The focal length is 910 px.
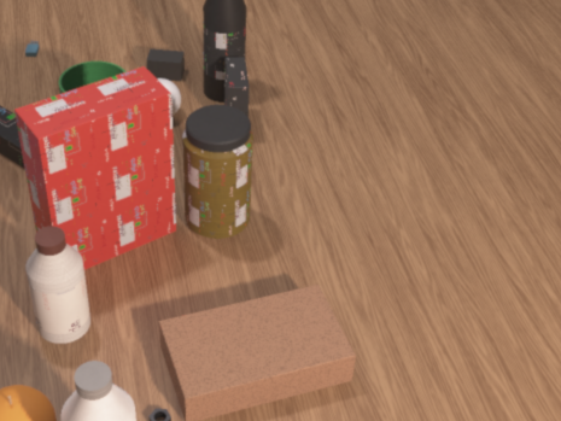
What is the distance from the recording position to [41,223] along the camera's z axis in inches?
40.30

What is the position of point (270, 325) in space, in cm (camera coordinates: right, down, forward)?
(-1.0, 12.0, 95.7)

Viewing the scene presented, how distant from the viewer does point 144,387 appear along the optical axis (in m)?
0.942

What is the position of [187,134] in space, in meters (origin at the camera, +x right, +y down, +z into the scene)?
(-0.105, -0.086, 1.025)

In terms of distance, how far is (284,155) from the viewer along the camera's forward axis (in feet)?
4.053

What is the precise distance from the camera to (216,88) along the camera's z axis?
130.2 centimetres

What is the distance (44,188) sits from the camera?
0.958 m

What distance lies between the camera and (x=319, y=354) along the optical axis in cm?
93.3

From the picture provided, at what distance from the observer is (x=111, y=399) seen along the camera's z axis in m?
0.750

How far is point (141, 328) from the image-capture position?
1000 millimetres

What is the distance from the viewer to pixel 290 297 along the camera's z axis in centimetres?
98.8

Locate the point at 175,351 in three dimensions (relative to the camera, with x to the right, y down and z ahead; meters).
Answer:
(-0.107, 0.143, 0.925)

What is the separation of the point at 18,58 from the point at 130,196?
465mm

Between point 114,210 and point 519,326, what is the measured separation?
474 mm
